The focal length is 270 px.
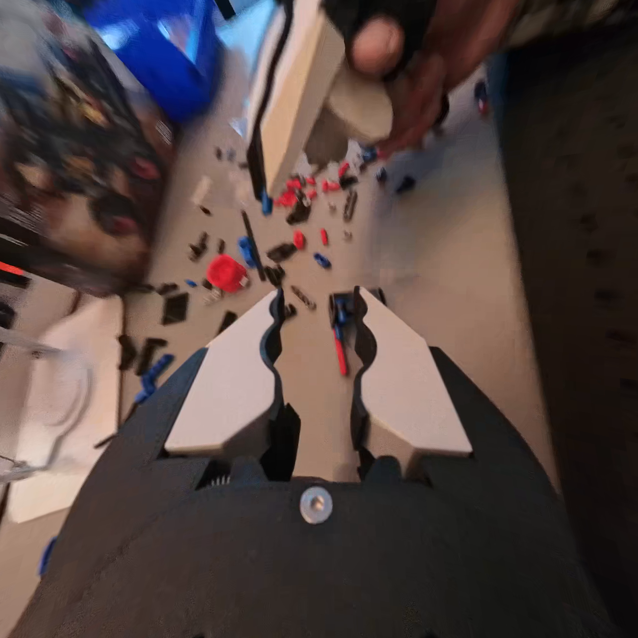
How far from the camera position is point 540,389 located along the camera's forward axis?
146 millimetres

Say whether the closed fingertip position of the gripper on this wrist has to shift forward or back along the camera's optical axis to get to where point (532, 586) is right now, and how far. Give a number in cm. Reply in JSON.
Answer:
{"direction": "back", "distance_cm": 11.2}

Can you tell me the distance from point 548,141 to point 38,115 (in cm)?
40.7

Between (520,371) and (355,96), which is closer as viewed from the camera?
(355,96)

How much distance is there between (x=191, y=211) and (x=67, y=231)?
0.122 meters

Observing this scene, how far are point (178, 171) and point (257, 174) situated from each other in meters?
0.327

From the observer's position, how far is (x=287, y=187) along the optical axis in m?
0.270

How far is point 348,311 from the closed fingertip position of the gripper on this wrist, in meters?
0.050

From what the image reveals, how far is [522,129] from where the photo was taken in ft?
0.581

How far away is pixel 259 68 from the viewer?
0.140m

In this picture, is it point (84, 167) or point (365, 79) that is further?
point (84, 167)

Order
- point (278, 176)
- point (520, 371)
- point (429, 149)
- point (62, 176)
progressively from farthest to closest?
point (62, 176), point (429, 149), point (520, 371), point (278, 176)

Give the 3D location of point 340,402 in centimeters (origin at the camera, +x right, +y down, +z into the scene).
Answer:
(1.5, 5.9, 18.7)

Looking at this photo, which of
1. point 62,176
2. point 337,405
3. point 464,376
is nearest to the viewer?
point 464,376

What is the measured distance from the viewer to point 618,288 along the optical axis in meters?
0.130

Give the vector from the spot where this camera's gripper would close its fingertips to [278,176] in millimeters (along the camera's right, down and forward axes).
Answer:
(-18, -46, -37)

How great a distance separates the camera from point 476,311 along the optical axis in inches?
6.68

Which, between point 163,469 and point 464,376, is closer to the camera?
point 163,469

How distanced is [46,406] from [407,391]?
0.414 meters

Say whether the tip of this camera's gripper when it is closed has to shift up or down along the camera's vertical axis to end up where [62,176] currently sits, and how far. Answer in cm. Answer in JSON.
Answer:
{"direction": "up", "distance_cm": 12.0}

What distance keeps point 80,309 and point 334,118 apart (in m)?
0.418

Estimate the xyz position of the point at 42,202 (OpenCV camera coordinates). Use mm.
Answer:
(-245, -104, 237)

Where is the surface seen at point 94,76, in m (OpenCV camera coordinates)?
(-0.242, -0.261, 0.288)

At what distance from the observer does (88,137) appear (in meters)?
0.277

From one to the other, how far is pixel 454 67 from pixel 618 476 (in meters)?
0.229

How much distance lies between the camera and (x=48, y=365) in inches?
13.38

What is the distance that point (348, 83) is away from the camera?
0.393 feet
